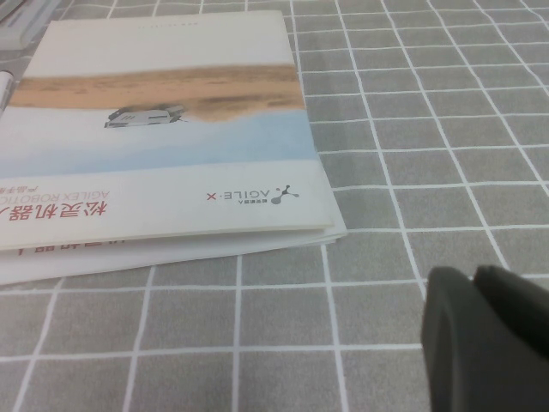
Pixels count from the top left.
estimated depth of the point at (x=364, y=251) (metres): 0.294
depth to the book at (x=153, y=121) (metres): 0.376
straight-line distance the book at (x=153, y=121) to the point at (x=343, y=119) (metres): 0.143
straight-line distance the point at (x=348, y=100) to the point at (x=217, y=381) (metres): 0.267
the point at (x=217, y=381) depth (from camera) (metres): 0.237
